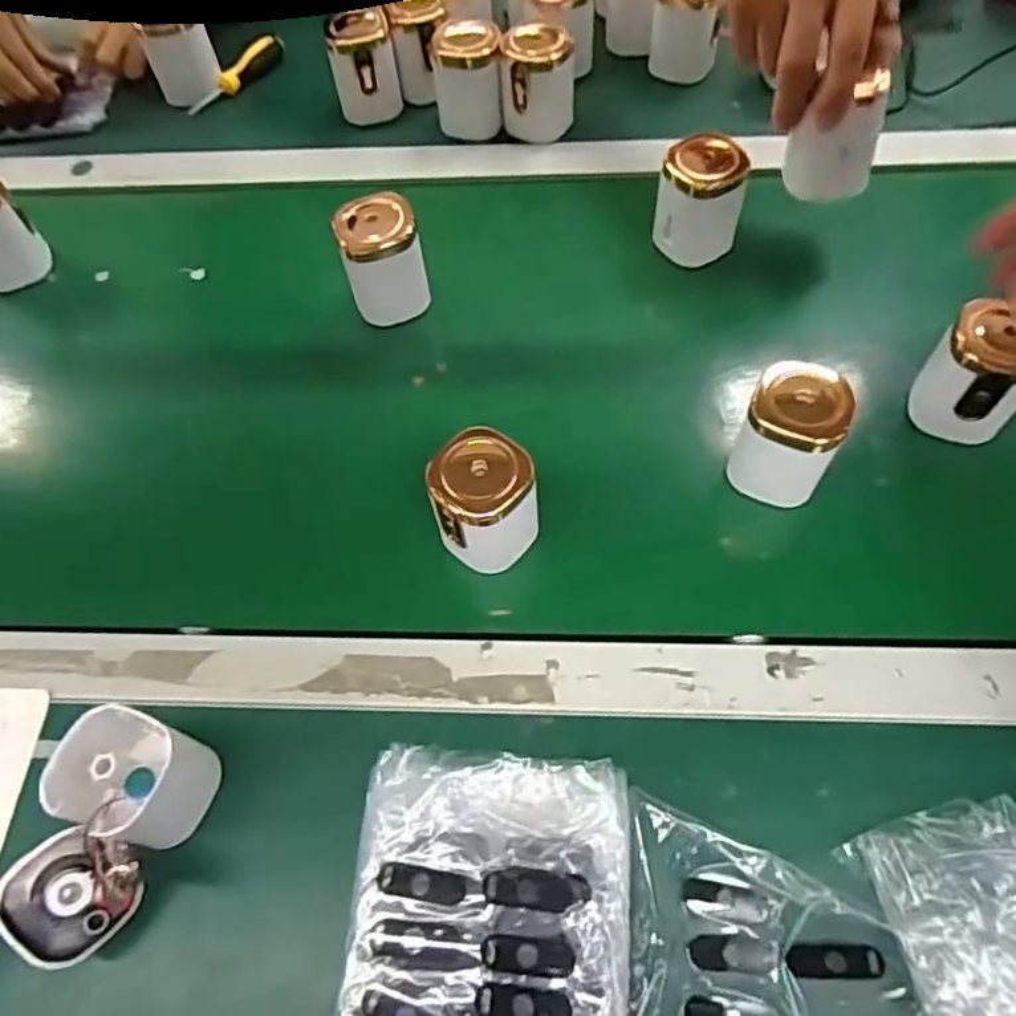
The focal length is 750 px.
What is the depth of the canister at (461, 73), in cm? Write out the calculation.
Edges: (464, 19), (467, 142)
Physical size across the view ~ 10.4 cm
Size in pixels = sqrt((467 - 464)**2 + (142 - 19)**2) = 123 px
Depth = focal length * physical size / size in pixels = 750 * 10.4 / 123 = 63.4 cm
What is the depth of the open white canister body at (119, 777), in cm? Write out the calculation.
Edges: (55, 747), (207, 812)
Physical size across the view ~ 8.2 cm
Size in pixels = sqrt((207 - 55)**2 + (812 - 747)**2) = 165 px
Depth = focal length * physical size / size in pixels = 750 * 8.2 / 165 = 37.3 cm
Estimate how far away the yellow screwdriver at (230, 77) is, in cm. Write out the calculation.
Edges: (193, 115), (276, 35)
Physical size across the view ~ 10.9 cm
Size in pixels = sqrt((276 - 193)**2 + (115 - 35)**2) = 115 px
Depth = focal length * physical size / size in pixels = 750 * 10.9 / 115 = 71.1 cm
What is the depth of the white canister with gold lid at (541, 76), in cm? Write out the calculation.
Edges: (537, 22), (536, 144)
Physical size across the view ~ 10.3 cm
Size in pixels = sqrt((537 - 536)**2 + (144 - 22)**2) = 122 px
Depth = focal length * physical size / size in pixels = 750 * 10.3 / 122 = 63.3 cm
